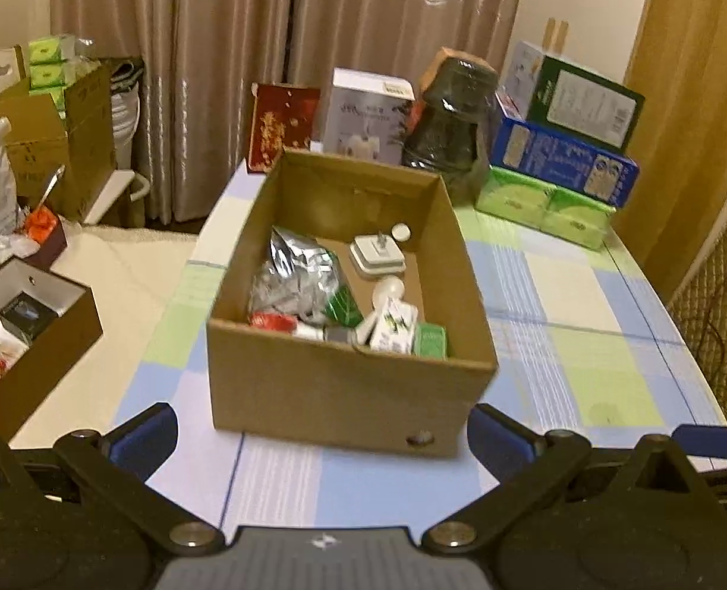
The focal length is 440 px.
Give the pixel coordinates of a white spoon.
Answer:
(383, 298)

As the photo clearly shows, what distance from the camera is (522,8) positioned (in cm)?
127.0

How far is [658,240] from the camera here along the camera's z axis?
1.033 m

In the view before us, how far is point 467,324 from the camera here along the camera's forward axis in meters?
0.389

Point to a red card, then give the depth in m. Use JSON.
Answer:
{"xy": [281, 124], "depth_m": 0.677}

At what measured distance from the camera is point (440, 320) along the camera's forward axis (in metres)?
0.474

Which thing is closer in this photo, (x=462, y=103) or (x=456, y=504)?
(x=456, y=504)

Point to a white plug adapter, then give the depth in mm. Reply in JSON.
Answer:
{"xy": [378, 257], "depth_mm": 567}

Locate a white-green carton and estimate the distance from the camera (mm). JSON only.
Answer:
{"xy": [395, 327], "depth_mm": 444}

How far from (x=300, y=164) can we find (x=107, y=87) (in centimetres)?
104.3

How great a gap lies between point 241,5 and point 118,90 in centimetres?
54.5

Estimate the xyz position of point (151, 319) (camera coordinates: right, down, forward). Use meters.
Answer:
(-0.410, 0.048, 0.793)

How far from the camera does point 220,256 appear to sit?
1.814ft

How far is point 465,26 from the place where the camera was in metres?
1.410

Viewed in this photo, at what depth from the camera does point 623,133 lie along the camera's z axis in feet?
2.124

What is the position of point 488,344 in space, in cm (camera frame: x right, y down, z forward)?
(9.7, 3.8, 33.3)

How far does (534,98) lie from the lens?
648mm

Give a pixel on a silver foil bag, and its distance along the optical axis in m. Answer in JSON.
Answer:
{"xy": [293, 274], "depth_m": 0.484}

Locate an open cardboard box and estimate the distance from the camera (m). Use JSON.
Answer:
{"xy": [349, 390], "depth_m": 0.323}

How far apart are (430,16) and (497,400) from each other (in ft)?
4.764

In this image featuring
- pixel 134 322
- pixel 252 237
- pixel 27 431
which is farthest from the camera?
pixel 134 322

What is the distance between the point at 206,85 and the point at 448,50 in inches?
47.19

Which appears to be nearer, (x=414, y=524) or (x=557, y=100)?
(x=414, y=524)
